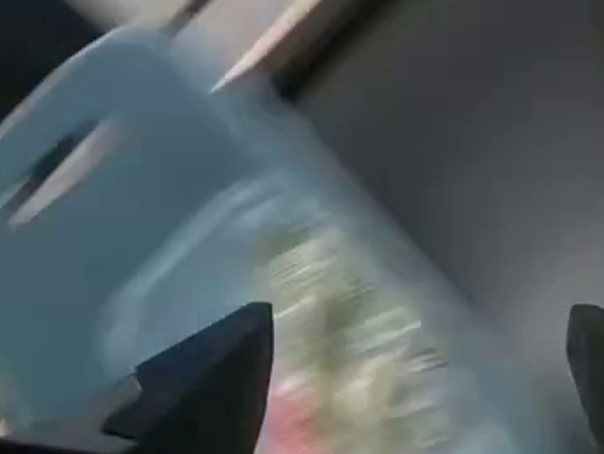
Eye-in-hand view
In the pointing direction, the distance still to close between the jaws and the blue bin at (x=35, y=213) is 17.0 cm.
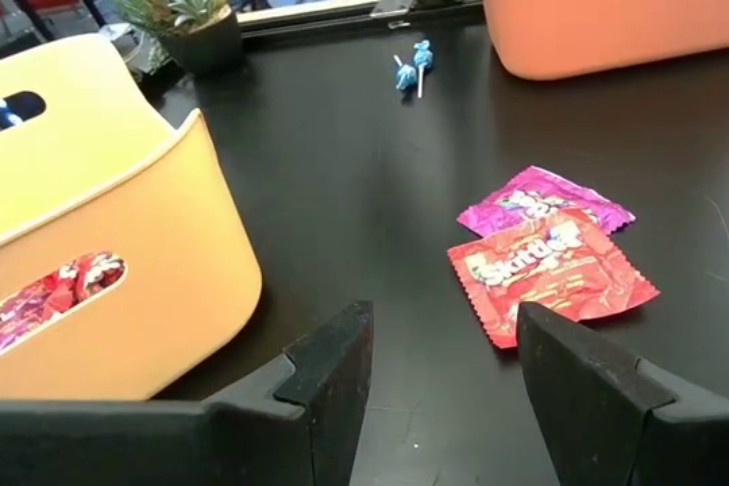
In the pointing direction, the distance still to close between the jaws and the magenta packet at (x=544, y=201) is 17.4 cm.
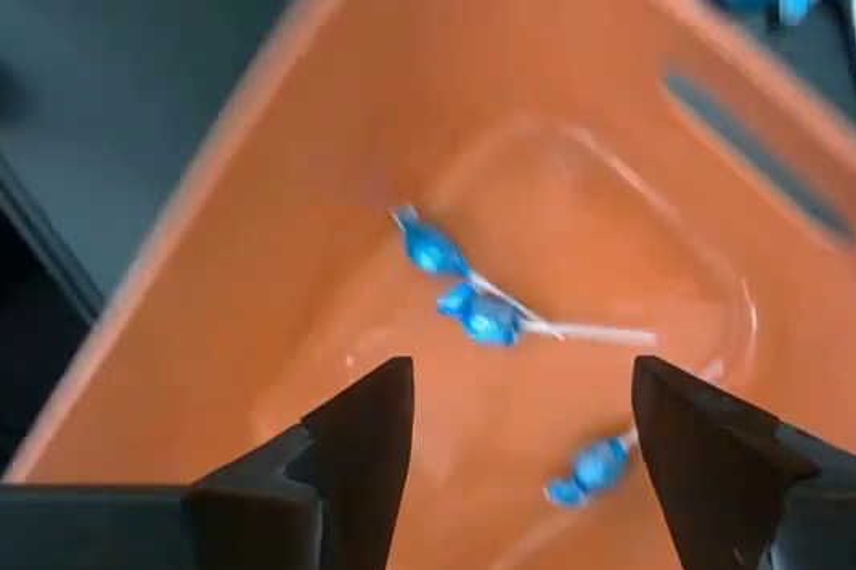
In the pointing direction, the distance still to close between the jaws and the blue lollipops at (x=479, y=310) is 10.8 cm.
